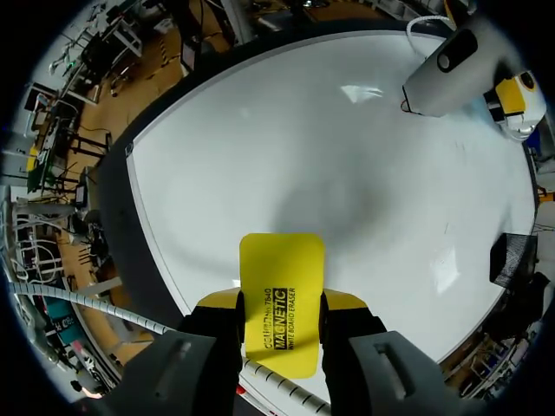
(1) I wonder if the spot at pixel (386,260) is further away from the camera than the yellow eraser located at (283,290). Answer yes or no.
Solution: Yes
(2) What's the distance from my viewpoint to the spot at pixel (156,152)? [m] Round it.
Solution: Around 0.19 m
(3) Taking 0.4 m as the threshold, is the spot at pixel (414,87) beyond it from the camera? Answer yes or no.
Solution: No
(4) Please report the distance between the lens and the spot at pixel (281,158). [m] Round it.
Solution: Around 0.18 m
(5) From the spot at pixel (281,158), how far is the spot at pixel (386,260)? [m] Round it.
Solution: Around 0.15 m
(6) Is the spot at pixel (281,89) less than 0.1 m out from the lens? Answer yes or no.
Solution: No
(7) Give the depth of the spot at pixel (383,136) relative to the camera. [m] Round it.
Solution: Around 0.17 m
(8) I want to know how far the spot at pixel (176,265) is from the camera. [m] Round it.
Solution: Around 0.19 m
